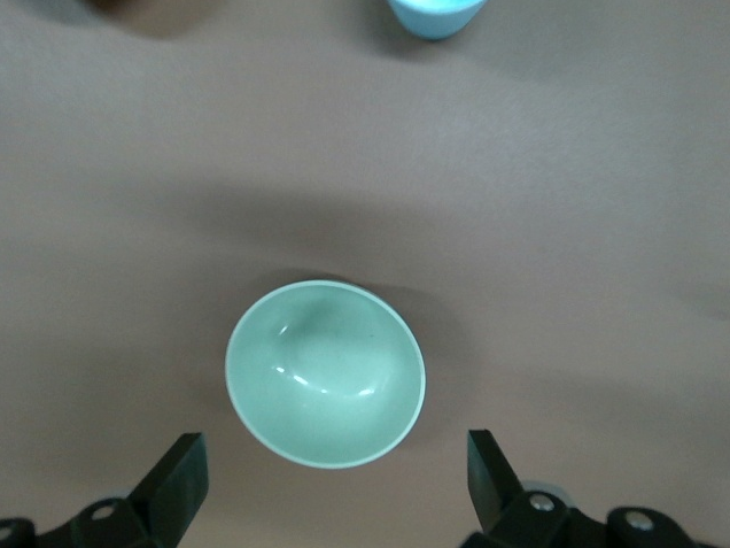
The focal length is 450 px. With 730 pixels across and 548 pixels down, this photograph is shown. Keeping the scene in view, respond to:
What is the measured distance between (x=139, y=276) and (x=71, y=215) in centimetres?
6.9

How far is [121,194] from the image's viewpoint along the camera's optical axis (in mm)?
336

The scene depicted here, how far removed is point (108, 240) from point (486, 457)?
1.080ft

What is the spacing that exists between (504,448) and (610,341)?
11.5cm

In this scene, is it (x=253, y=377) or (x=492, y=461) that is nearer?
(x=492, y=461)

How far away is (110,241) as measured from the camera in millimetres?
345

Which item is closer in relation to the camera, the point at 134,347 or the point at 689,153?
the point at 689,153

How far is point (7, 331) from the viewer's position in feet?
1.22

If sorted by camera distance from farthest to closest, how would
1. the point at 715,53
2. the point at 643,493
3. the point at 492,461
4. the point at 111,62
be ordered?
1. the point at 643,493
2. the point at 111,62
3. the point at 715,53
4. the point at 492,461

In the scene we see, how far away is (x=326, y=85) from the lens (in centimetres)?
30.4

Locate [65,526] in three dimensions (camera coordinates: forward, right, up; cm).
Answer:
(10.0, -6.8, -5.7)

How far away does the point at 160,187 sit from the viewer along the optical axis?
1.087 feet

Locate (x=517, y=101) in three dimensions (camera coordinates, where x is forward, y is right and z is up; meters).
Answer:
(0.293, 0.101, 0.114)

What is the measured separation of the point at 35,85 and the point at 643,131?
1.407ft

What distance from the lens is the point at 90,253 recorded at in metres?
0.35

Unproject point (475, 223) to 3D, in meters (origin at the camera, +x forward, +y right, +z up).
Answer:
(0.313, 0.078, 0.036)

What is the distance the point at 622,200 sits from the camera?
0.30 meters

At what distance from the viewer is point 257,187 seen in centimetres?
32.4

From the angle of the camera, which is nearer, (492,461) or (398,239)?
(492,461)

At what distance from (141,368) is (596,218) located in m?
0.37

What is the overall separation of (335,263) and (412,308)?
0.07m

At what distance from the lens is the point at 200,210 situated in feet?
1.09

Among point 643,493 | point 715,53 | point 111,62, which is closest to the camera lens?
point 715,53
